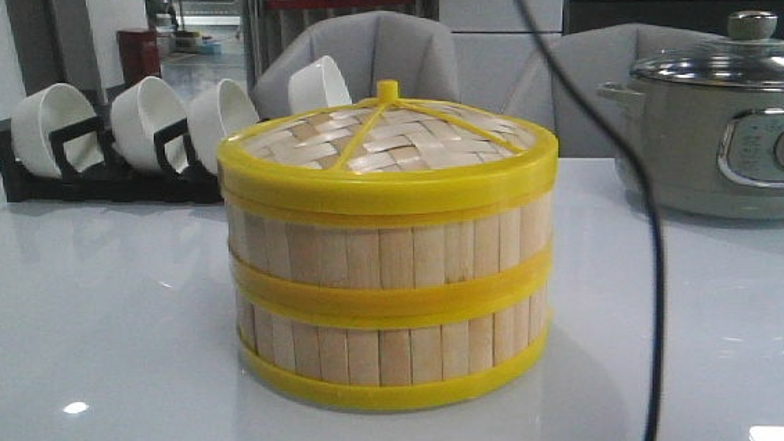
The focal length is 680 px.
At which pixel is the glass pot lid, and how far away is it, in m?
(752, 53), 0.699 m
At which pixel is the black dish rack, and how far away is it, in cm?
(90, 168), 84.9 cm
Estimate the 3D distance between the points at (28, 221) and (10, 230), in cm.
3.2
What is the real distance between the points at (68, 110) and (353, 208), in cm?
64.8
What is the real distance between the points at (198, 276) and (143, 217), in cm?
20.2
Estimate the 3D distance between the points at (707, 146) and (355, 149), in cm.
41.2
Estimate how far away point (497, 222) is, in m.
0.38
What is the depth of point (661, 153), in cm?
68.8
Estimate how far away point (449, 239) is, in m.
0.37
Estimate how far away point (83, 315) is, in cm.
52.2
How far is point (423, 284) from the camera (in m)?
0.38
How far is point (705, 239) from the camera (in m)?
0.68
